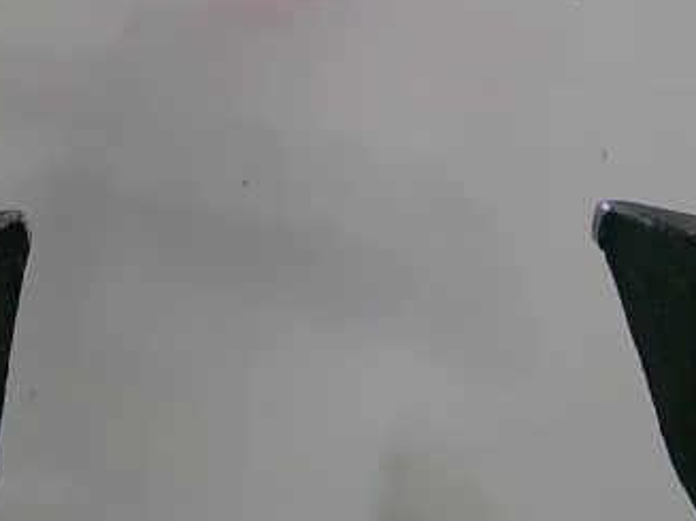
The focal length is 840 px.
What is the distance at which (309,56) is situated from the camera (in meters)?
0.211

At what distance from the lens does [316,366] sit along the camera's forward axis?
0.575ft

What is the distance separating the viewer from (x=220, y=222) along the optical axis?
0.620 ft

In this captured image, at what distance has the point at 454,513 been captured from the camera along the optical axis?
0.164 meters

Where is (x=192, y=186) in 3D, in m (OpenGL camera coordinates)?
(-0.037, 0.017, -0.193)

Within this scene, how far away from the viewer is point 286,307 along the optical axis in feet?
0.591

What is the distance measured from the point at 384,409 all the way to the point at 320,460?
0.053 ft

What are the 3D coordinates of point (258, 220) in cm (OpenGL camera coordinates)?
(-2.1, 0.9, -18.9)

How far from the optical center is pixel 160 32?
0.702 feet

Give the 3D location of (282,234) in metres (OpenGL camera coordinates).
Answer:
(-0.015, 0.006, -0.188)

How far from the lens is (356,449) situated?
0.555 feet

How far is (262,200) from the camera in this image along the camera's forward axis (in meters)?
0.191

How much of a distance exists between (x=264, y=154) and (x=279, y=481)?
75 mm

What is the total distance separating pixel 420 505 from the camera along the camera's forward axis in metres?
0.165

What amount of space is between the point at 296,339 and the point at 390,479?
3.3 centimetres
